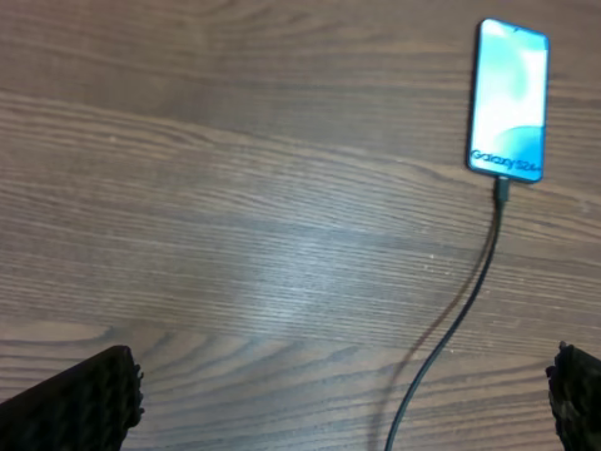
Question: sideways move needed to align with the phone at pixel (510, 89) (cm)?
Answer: 16.9 cm right.

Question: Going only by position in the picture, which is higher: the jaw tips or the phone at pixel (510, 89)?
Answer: The phone at pixel (510, 89).

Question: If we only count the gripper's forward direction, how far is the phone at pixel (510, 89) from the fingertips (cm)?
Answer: 33.6 cm.

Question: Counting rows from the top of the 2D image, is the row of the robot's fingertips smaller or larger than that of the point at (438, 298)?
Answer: Larger.

